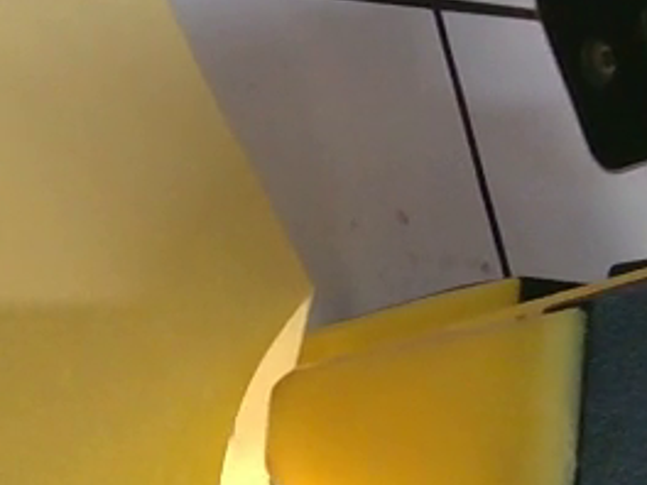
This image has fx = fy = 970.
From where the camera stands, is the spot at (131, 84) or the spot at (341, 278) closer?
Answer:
The spot at (131, 84)
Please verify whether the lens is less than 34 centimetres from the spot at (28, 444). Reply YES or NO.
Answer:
YES
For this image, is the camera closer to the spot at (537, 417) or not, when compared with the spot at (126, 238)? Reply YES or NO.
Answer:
YES
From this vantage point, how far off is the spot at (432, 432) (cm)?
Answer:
12 centimetres
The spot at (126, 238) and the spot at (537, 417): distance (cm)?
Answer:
9 centimetres
